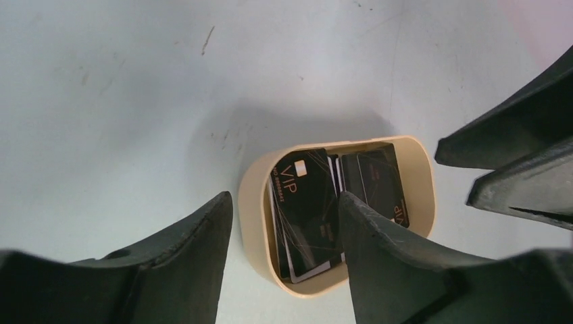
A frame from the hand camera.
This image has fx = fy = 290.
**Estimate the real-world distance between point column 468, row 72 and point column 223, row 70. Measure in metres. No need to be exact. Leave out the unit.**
0.39

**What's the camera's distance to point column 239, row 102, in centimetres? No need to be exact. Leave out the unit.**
22

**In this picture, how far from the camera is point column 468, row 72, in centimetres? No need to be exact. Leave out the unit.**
43

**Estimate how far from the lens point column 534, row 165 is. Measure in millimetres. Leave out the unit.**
115

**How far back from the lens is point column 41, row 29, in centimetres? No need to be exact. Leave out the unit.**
16

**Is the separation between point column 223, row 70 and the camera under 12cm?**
No.

